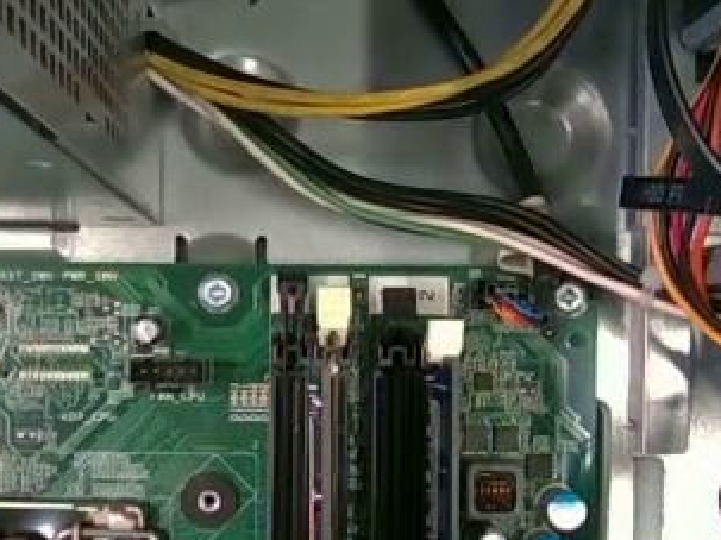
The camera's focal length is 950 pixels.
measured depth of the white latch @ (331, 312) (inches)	7.0
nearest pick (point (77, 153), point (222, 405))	point (77, 153)
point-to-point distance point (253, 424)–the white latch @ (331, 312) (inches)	1.3
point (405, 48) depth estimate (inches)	8.3
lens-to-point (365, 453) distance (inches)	7.4
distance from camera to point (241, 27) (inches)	8.2
